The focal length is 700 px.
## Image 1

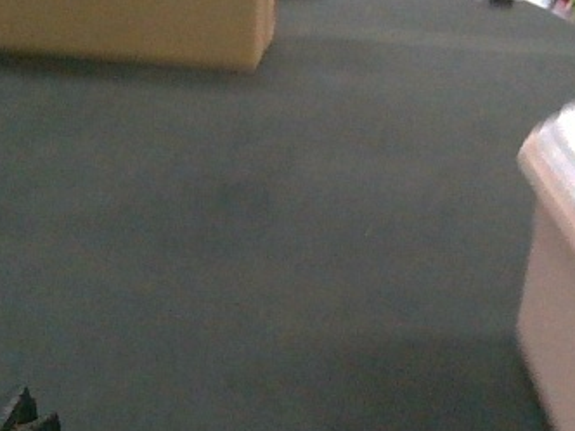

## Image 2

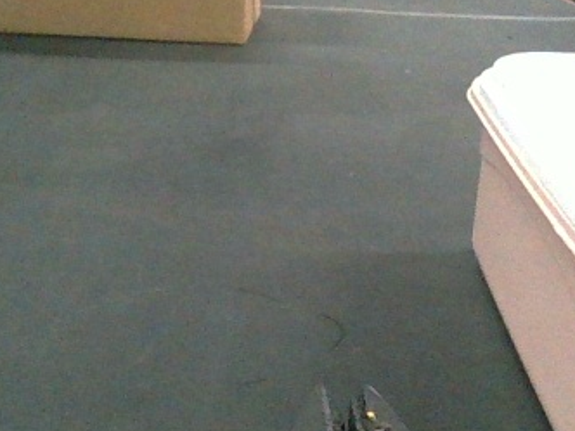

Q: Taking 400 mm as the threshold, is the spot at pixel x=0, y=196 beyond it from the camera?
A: yes
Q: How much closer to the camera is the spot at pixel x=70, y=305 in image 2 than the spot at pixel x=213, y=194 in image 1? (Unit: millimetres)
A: 185 mm
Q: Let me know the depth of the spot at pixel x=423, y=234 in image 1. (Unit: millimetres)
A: 638 mm
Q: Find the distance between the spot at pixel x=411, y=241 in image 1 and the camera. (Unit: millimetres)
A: 622 mm
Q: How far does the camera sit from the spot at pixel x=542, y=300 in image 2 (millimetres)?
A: 396 mm
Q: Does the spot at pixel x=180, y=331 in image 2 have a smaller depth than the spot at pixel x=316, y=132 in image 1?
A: yes
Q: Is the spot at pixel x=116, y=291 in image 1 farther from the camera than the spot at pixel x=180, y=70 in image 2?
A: no
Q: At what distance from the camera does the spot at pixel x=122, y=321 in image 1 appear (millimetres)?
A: 486 mm
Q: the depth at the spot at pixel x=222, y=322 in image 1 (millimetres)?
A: 490 mm
